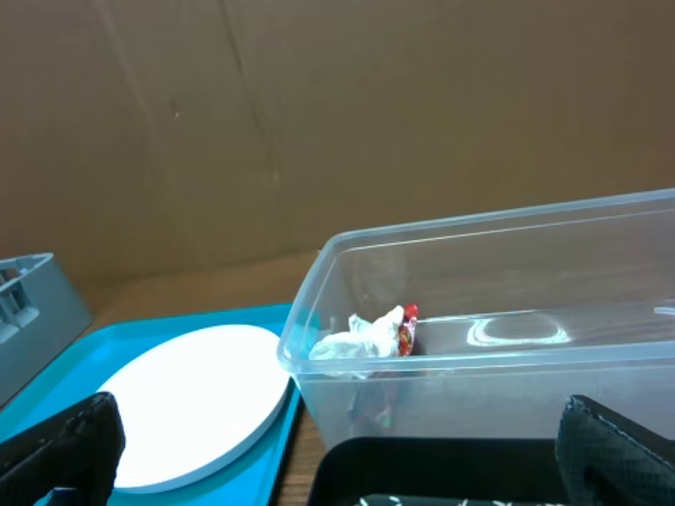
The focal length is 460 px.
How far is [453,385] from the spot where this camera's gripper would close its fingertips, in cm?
16.4

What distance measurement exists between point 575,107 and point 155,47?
1.636 feet

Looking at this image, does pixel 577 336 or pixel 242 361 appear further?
pixel 242 361

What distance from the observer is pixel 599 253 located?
37.0 centimetres

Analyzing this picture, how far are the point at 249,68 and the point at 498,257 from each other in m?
0.363

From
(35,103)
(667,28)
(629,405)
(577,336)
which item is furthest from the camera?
(35,103)

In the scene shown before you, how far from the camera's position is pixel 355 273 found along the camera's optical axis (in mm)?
416

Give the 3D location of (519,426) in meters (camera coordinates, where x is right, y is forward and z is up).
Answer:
(0.099, 0.247, -0.094)

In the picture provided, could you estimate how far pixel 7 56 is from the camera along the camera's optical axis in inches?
22.44

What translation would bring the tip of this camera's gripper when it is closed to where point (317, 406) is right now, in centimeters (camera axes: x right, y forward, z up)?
(-1.2, 18.3, -5.9)

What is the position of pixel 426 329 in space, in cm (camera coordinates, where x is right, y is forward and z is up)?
(8.1, 41.7, -7.0)

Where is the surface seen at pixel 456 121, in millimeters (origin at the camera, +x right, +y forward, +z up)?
(141, 541, 156)

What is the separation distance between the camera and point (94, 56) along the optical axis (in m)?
0.557

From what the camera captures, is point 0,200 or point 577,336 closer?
point 577,336

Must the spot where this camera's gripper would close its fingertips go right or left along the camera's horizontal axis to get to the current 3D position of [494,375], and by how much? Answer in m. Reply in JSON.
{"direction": "right", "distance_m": 0.081}

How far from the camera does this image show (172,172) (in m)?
0.614

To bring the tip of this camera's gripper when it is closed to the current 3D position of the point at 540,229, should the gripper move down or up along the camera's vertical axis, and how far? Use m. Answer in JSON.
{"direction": "up", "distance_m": 0.053}

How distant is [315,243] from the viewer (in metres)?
0.636

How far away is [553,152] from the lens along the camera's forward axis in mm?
543

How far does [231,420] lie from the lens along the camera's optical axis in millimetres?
364

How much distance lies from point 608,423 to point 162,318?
20.16 inches

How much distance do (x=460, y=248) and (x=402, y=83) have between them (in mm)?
237

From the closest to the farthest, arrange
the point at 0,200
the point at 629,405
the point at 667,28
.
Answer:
the point at 629,405, the point at 667,28, the point at 0,200

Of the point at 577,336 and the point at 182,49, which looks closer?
the point at 577,336

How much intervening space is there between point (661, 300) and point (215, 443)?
37.4 centimetres

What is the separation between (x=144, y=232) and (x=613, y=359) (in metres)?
0.613

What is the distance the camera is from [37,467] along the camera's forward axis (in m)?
0.070
